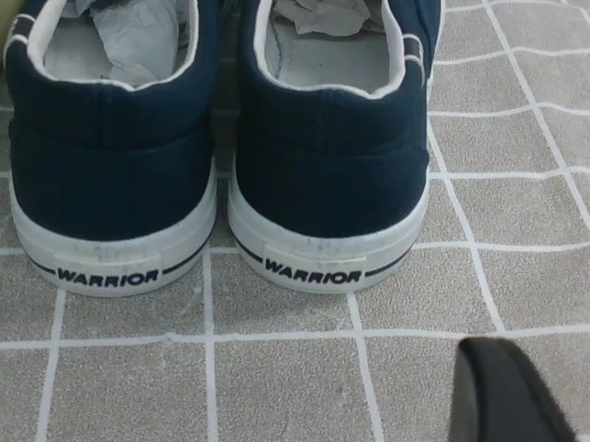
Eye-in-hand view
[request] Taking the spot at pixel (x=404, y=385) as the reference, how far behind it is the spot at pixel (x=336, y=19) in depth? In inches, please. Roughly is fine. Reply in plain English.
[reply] 4 inches farther.
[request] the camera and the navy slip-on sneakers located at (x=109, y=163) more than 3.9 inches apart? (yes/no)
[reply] yes
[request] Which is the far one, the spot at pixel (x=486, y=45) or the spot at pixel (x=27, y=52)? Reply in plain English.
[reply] The spot at pixel (x=486, y=45), it's more distant.
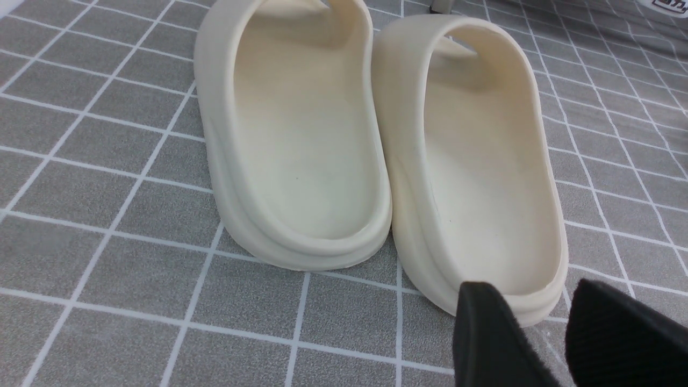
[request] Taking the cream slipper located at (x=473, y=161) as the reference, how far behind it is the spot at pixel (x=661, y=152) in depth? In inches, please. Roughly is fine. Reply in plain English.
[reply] 5 inches farther.
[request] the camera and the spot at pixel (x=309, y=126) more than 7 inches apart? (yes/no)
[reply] yes
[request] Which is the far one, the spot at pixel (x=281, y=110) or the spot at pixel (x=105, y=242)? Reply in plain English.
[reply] The spot at pixel (x=281, y=110), it's more distant.
